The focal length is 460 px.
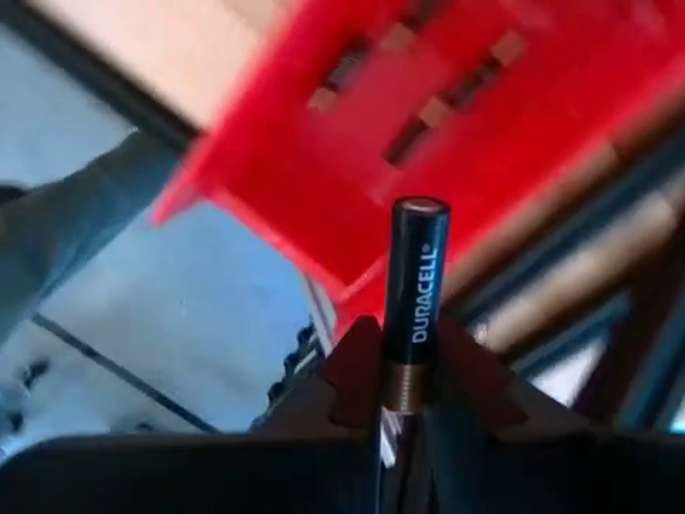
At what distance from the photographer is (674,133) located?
202 millimetres

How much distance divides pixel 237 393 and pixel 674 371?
5.265 feet

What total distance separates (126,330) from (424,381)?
5.610 feet

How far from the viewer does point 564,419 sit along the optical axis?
0.194ft

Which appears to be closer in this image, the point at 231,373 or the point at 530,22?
the point at 530,22

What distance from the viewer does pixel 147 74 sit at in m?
0.27

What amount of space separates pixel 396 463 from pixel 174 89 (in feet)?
0.77

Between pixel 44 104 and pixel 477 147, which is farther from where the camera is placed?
pixel 44 104

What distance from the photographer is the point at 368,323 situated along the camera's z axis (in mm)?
97

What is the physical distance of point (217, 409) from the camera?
1.69 m

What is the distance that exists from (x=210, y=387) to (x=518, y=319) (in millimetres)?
1531

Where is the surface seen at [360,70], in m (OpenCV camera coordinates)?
(0.009, -0.093, 0.231)

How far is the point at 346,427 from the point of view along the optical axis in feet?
0.19

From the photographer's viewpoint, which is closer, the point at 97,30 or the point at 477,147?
the point at 477,147

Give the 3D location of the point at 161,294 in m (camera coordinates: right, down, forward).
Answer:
(-0.562, 0.118, 1.475)

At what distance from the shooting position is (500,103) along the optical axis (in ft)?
0.71

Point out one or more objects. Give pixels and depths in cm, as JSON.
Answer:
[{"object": "battery", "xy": [413, 309], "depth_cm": 8.1}]

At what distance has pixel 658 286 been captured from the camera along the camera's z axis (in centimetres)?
15.1
